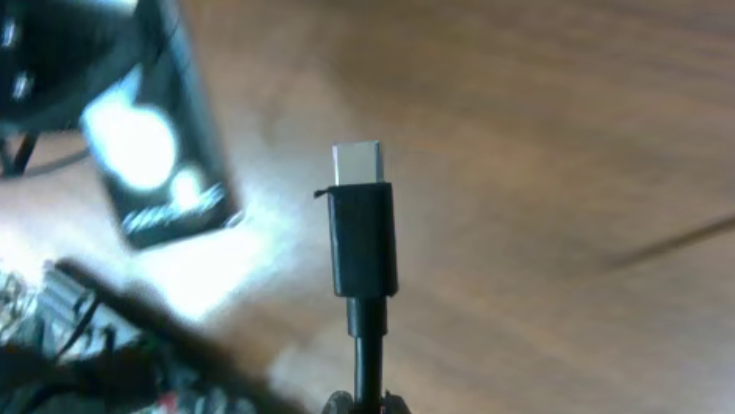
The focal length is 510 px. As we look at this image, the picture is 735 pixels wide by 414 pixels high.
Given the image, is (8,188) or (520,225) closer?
(520,225)

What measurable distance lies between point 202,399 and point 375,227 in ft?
1.291

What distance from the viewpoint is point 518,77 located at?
314 mm

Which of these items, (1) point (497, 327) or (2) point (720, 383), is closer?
(2) point (720, 383)

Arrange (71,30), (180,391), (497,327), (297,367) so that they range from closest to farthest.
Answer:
(71,30), (497,327), (297,367), (180,391)

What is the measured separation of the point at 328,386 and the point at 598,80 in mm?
290

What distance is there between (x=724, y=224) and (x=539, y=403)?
0.150 metres

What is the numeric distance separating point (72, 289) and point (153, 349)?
0.500ft

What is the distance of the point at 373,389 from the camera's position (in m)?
0.088

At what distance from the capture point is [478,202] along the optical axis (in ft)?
1.081

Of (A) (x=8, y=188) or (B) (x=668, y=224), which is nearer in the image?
(B) (x=668, y=224)

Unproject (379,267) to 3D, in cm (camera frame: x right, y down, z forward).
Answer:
(0.2, 1.2, 9.6)

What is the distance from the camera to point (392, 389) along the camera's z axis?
36.9cm

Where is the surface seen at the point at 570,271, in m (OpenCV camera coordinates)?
(0.122, 0.039, 0.301)

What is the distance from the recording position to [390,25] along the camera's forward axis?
14.06 inches

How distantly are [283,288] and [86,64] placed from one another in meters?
0.245

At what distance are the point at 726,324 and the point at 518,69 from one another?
184 millimetres

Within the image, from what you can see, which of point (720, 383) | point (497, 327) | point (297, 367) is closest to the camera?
point (720, 383)

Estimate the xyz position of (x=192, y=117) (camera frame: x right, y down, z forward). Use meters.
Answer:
(-0.071, -0.036, 0.208)

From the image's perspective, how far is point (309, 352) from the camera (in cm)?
40.5

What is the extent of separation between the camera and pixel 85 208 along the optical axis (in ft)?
1.820

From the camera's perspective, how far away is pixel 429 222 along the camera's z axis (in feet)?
1.139

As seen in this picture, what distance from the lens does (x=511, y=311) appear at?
0.321 metres
